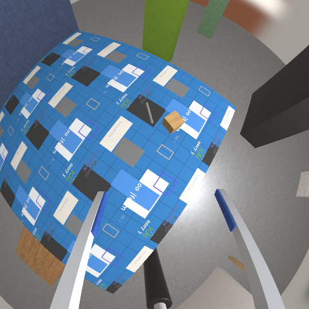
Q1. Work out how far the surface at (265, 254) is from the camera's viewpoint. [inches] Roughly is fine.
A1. The surface at (265, 254) sits about 50 in away.

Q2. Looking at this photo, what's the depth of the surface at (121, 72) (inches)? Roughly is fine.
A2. 17 in, roughly.

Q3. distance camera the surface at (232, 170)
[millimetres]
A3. The surface at (232, 170) sits about 1409 mm away.

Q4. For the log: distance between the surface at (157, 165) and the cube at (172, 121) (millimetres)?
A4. Looks like 126 mm.

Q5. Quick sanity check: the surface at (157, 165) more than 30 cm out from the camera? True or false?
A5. True

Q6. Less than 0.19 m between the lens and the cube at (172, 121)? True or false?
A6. False

